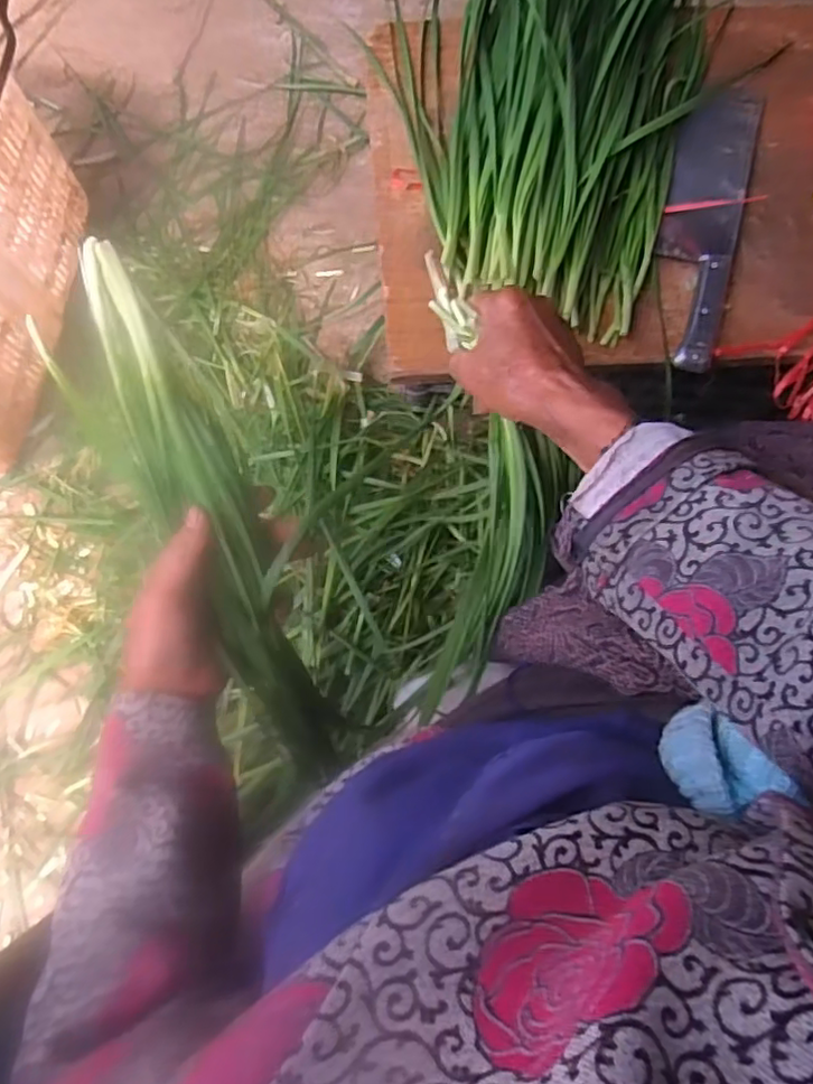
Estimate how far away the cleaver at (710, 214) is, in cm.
60.6
